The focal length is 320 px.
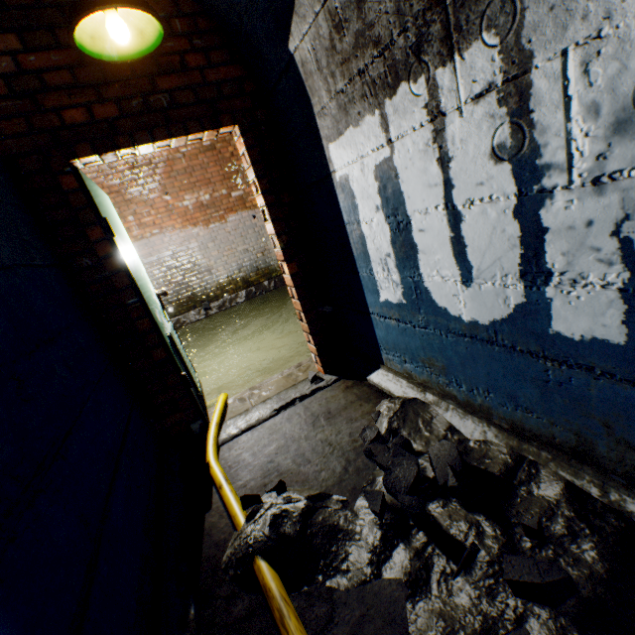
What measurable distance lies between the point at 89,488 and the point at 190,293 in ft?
19.9

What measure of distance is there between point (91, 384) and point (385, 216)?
1.78 meters

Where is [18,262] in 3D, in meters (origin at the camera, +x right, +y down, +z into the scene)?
(-1.38, -0.25, 1.46)

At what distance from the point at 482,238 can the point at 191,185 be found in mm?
6526

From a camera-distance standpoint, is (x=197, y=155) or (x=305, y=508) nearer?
(x=305, y=508)

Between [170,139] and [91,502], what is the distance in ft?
6.84

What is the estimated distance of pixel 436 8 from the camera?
3.49 feet

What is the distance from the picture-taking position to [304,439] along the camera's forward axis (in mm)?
2211

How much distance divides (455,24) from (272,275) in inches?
263

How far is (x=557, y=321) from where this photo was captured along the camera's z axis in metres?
1.14

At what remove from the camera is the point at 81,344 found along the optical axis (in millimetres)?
1749

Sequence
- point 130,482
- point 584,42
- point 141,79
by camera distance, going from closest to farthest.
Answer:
point 584,42
point 130,482
point 141,79

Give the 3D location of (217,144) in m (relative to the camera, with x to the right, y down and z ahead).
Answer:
(-1.99, -3.46, 6.34)

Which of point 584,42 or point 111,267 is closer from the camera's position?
point 584,42

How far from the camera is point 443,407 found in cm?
192

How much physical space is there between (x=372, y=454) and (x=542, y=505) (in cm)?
83

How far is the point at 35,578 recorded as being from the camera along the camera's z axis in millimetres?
787

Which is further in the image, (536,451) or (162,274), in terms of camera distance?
(162,274)

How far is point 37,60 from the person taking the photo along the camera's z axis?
1.80 meters

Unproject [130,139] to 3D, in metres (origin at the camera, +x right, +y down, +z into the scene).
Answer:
(-1.18, -1.13, 2.01)

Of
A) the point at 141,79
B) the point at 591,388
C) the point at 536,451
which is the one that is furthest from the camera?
the point at 141,79

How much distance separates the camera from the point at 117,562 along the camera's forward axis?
115 centimetres

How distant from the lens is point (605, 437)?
1154 millimetres
